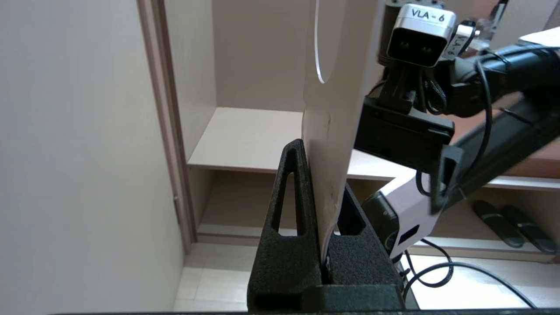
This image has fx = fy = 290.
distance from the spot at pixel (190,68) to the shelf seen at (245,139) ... 0.323m
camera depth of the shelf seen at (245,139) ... 1.093m
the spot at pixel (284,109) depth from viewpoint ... 1.304m
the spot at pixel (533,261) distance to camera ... 1.088m
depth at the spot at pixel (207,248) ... 1.108m
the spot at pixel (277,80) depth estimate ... 1.224m
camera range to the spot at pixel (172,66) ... 0.761m
